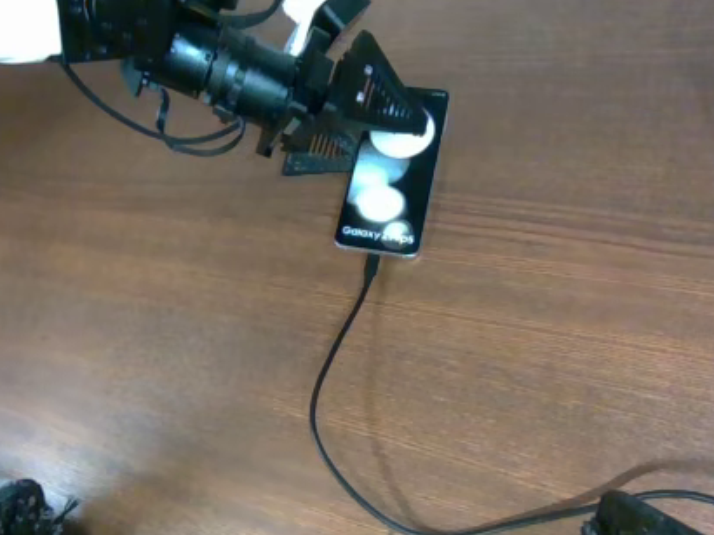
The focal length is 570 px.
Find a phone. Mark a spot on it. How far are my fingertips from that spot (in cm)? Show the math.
Where the fingertips would meet: at (323, 514), depth ≈ 9.5 cm
Phone: at (382, 223), depth ≈ 47.8 cm
Forward = object depth - fingertip depth = 47.8 - 9.5 = 38.3 cm
Right of the fingertips ≈ 4.9 cm
Down from the fingertips ≈ -10.5 cm
Distance = √(forward² + right² + down²) = √(38.3² + 4.9² + (-10.5)²) = 40.0 cm
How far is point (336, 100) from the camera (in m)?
0.373
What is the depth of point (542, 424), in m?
0.380
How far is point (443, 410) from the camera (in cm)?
40.8
